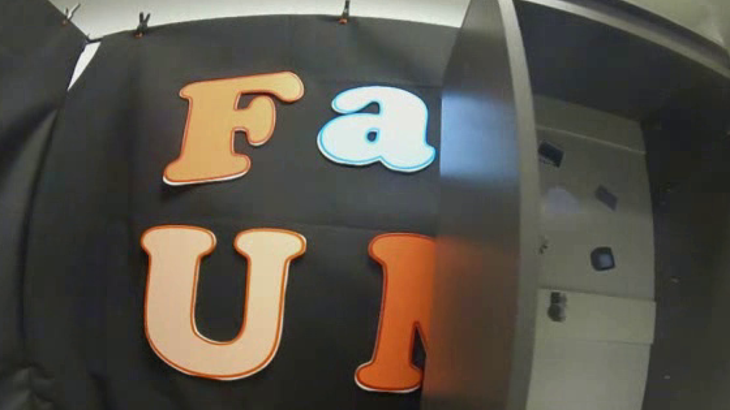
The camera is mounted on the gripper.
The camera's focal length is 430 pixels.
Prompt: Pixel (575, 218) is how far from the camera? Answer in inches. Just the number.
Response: 23.3

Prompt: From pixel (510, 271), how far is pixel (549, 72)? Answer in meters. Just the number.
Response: 0.457

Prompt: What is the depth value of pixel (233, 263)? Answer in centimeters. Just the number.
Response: 71.8

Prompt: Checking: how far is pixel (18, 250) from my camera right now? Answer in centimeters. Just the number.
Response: 67.1

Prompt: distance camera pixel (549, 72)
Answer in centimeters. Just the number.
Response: 57.7

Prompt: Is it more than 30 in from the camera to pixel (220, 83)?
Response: yes

